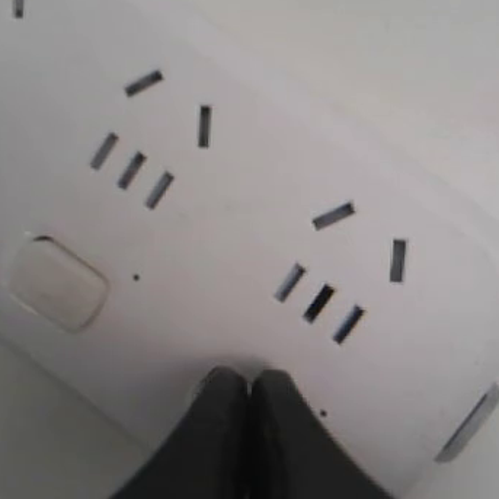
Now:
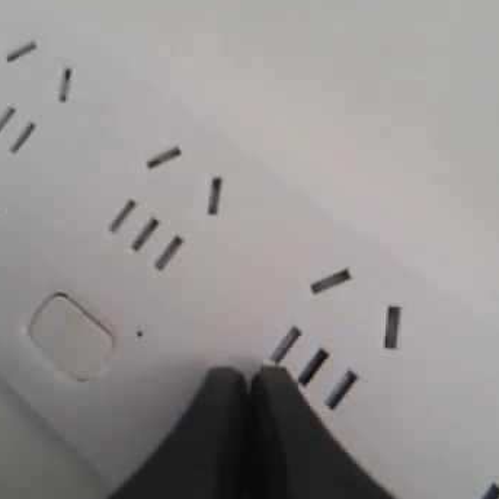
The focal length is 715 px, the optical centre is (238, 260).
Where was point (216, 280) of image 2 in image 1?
out of view
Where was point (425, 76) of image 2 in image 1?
out of view
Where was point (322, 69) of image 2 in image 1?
out of view
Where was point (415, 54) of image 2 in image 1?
out of view
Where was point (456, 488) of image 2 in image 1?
[71, 144]
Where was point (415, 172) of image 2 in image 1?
out of view
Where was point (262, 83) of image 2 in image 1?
out of view
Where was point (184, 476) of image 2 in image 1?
on the gripper
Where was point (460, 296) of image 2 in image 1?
out of view
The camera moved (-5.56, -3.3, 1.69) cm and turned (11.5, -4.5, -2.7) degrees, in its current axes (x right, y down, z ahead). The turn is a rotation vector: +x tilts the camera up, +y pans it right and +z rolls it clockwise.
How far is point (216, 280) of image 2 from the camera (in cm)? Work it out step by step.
Match in image 1: out of view, so can't triangulate
Depth by eye ≈ 13.4 cm
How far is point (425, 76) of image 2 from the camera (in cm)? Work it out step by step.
Match in image 1: out of view, so can't triangulate
Depth by eye ≈ 14.5 cm
